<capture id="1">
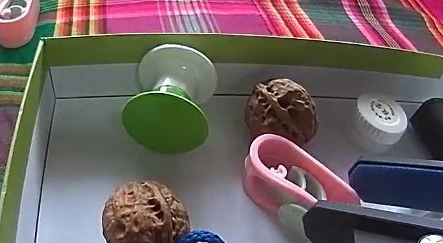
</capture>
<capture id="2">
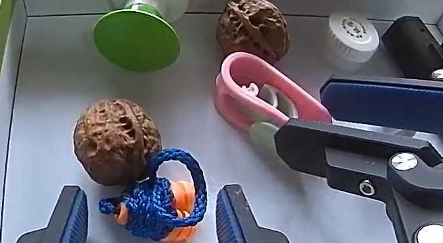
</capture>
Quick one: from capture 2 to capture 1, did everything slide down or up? down
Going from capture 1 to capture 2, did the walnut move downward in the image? no
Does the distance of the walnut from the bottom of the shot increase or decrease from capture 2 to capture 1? decrease
